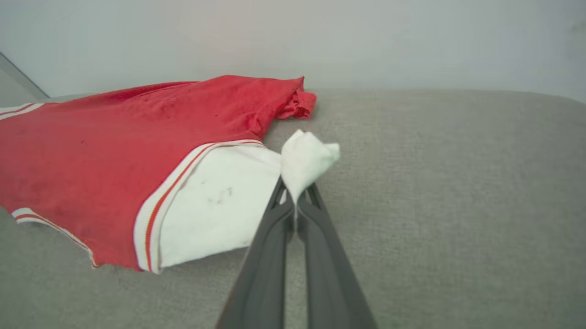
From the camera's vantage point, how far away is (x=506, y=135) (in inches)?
9.79

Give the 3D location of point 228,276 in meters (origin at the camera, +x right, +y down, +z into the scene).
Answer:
(-0.049, 0.089, 0.169)

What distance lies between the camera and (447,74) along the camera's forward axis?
430 mm

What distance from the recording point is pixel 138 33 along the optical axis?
449 mm

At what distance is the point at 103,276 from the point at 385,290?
22.4 centimetres

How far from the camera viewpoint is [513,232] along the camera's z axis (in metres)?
0.175

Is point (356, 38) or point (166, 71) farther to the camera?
point (166, 71)

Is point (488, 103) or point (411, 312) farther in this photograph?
point (488, 103)

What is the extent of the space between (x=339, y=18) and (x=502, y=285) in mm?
417

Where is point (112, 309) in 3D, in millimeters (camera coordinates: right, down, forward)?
(-137, 113, 161)

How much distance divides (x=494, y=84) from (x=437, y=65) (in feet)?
0.418

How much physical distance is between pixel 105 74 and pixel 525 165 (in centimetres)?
80.8

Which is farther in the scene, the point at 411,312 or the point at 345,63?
the point at 345,63

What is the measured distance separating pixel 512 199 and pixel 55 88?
100.6 cm

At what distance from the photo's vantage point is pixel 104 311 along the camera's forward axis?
0.525 feet

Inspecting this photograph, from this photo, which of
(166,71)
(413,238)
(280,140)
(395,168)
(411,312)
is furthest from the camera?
(166,71)

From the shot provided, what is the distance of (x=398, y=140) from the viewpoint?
0.824 feet

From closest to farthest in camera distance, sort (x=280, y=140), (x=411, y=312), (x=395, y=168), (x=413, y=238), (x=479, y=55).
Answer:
(x=411, y=312)
(x=413, y=238)
(x=395, y=168)
(x=280, y=140)
(x=479, y=55)

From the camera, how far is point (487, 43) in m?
0.376

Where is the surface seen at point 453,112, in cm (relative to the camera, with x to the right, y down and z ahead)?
(20.8, -6.2, 28.2)

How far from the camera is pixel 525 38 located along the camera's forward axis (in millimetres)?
359

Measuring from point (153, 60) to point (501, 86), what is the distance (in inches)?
29.10

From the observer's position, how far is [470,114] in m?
0.277
